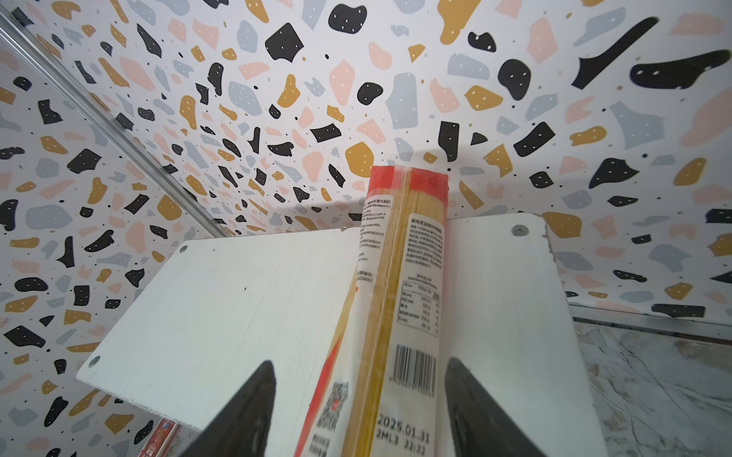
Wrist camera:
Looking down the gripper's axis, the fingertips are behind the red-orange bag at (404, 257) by 105 millimetres.
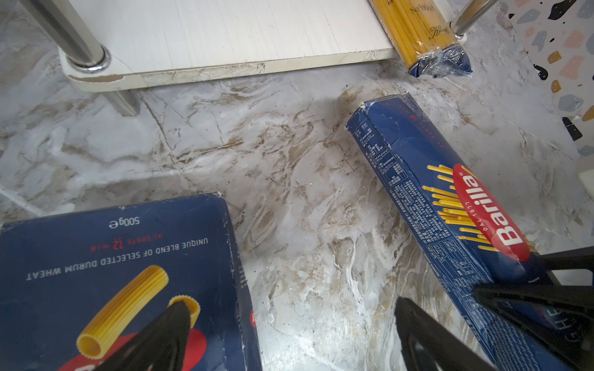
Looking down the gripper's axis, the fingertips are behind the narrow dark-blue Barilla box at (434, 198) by 100 millimetres.
